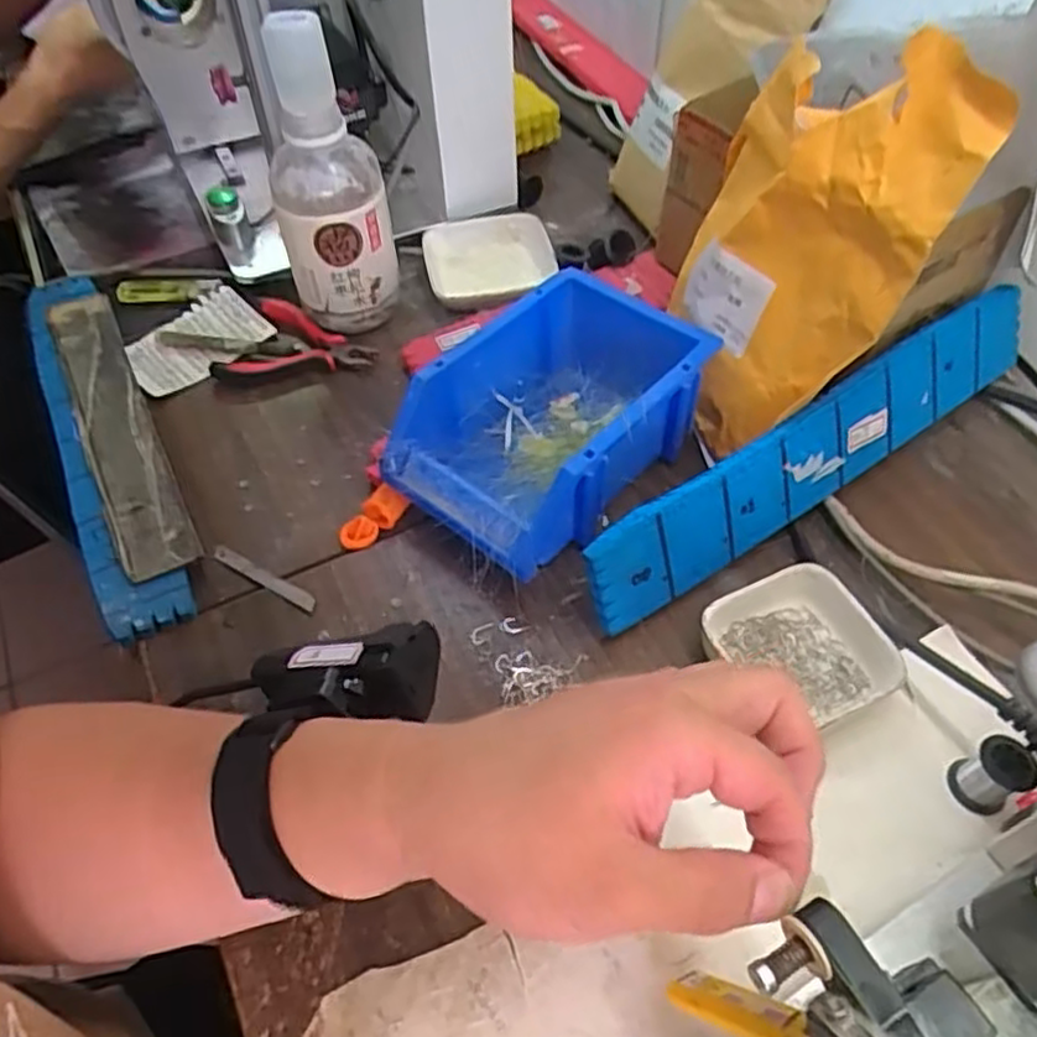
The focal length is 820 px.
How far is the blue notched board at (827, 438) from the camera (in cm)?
49.3
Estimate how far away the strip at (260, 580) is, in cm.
48.7
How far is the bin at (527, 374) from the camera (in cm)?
50.6
